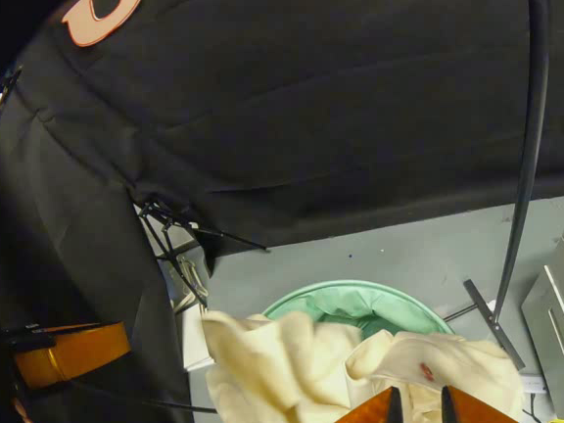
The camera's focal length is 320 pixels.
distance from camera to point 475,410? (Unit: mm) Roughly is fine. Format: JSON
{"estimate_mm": 86}
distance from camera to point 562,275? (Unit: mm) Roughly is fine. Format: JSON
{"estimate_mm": 404}
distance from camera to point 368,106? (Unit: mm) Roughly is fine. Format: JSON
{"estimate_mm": 750}
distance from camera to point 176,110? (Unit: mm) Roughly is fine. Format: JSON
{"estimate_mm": 803}
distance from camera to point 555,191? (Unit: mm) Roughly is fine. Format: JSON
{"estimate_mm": 862}
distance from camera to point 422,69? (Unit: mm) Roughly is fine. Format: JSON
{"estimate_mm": 633}
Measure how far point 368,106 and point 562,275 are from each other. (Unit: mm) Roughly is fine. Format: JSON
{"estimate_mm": 645}
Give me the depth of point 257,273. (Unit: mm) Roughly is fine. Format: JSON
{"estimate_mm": 1241}
